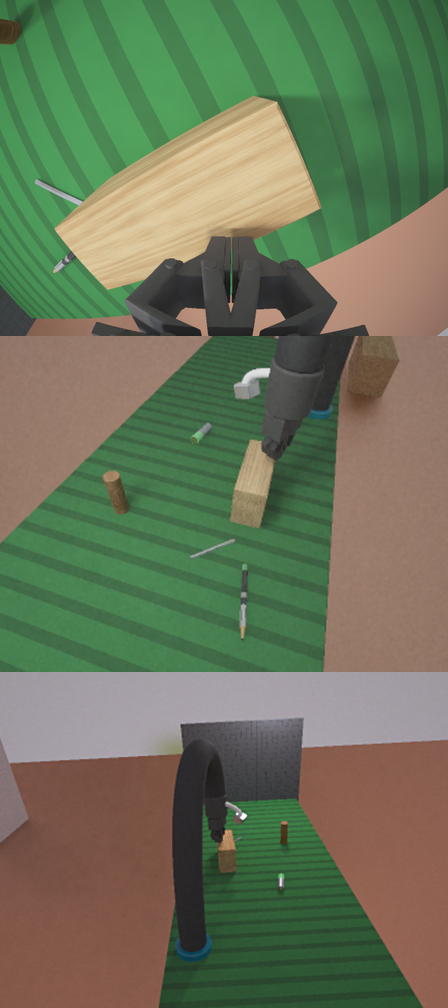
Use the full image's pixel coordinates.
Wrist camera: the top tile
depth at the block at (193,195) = 10.2 centimetres
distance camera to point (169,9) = 14.8 centimetres
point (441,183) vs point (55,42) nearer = Point (55,42)
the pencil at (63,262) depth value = 23.0 centimetres
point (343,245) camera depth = 22.1 centimetres
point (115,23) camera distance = 15.1 centimetres
